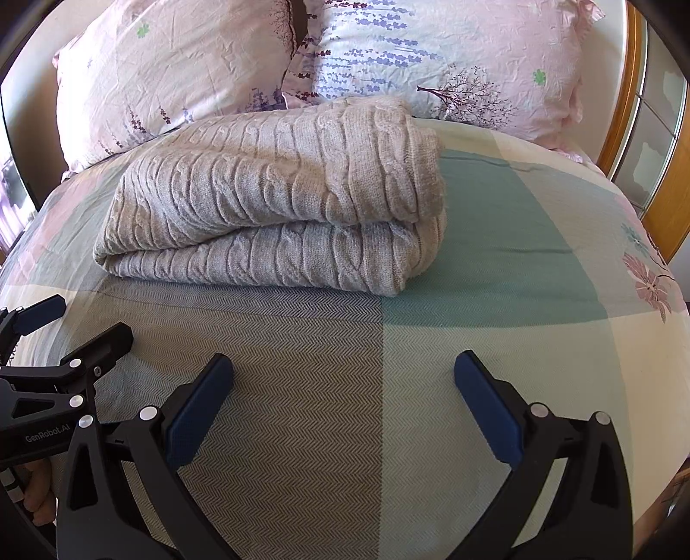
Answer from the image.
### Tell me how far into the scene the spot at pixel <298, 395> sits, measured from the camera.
~0.102 metres.

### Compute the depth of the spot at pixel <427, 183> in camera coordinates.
~0.091 metres.

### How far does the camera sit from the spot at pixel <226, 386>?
~0.097 metres.

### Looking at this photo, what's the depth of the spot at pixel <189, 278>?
~0.136 metres.

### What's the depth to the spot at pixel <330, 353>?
~0.114 metres.

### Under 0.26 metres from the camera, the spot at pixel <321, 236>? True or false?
True.

